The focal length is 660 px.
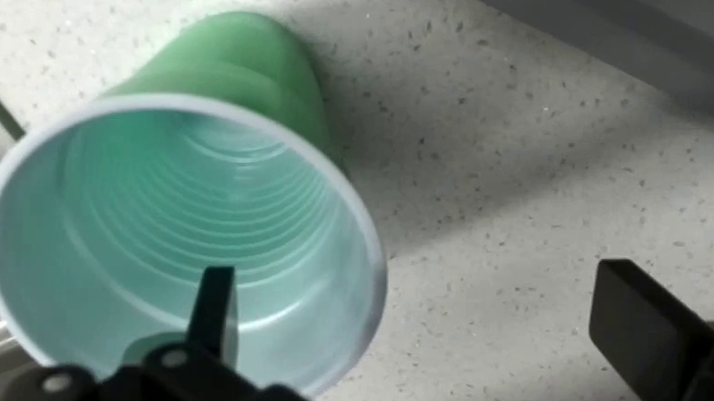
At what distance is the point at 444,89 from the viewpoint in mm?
253

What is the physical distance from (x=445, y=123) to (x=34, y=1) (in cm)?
15.7

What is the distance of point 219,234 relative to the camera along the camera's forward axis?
221 mm

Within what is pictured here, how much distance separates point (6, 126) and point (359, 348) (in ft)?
0.581

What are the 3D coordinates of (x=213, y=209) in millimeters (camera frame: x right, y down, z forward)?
(-51, 3, 230)

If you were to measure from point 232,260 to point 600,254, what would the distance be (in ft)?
0.550

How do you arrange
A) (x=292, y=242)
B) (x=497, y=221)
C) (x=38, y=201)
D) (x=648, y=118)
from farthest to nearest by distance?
(x=497, y=221) → (x=648, y=118) → (x=292, y=242) → (x=38, y=201)

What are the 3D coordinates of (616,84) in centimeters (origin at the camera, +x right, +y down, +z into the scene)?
(9.4, -4.2, 25.5)

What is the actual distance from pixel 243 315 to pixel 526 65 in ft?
0.450

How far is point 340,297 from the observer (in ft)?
0.572

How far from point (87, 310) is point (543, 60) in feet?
0.585

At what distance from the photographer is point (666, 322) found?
0.133 m

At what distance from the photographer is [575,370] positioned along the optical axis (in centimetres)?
33.3

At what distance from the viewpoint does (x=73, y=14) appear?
9.08 inches

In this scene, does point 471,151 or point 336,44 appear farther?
point 471,151

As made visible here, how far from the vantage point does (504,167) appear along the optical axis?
27.2 centimetres

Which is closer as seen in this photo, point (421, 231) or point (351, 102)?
point (351, 102)

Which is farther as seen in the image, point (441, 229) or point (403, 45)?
point (441, 229)

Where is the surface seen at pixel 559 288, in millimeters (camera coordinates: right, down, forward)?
(89, 40, 305)

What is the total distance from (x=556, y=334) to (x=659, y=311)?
0.627 feet

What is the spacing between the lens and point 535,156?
0.270 m

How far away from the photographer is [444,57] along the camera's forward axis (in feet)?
0.808

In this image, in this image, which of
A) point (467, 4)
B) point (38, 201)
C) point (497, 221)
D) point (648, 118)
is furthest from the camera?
point (497, 221)
